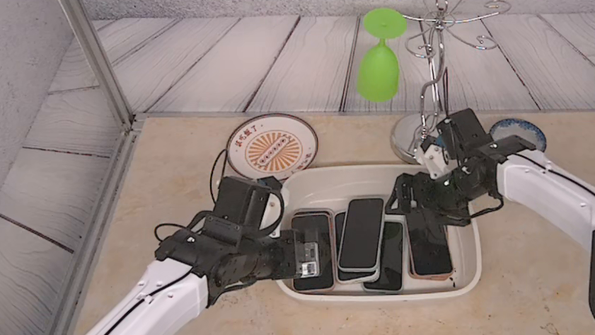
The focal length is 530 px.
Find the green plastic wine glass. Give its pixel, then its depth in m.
(378, 80), 0.997 m
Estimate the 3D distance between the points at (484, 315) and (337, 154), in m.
0.456
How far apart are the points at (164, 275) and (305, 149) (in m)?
0.633
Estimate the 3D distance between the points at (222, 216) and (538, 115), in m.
0.861
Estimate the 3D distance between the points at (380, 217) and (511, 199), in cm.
32.8
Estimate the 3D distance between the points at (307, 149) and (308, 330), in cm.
39.8
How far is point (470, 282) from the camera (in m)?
0.882
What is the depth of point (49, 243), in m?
0.970
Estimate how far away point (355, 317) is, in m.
0.923
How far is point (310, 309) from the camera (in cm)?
93.4
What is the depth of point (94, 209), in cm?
113.3
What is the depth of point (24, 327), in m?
0.896
